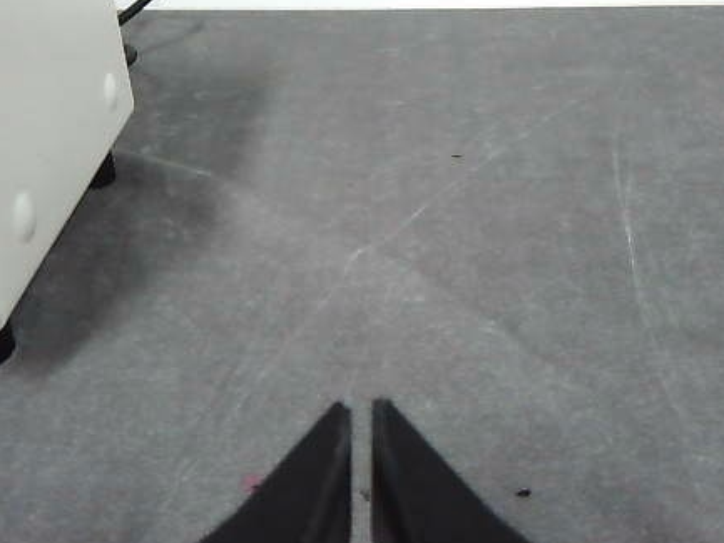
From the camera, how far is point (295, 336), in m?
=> Close to 0.31 metres.
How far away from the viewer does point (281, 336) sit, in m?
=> Approximately 0.31 metres.
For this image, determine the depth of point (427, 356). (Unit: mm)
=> It's 304 millimetres away.
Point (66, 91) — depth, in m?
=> Estimated at 0.32 metres.
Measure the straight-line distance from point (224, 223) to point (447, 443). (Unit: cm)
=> Estimated: 18 centimetres.
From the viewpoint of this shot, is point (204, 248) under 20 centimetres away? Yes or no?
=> No.
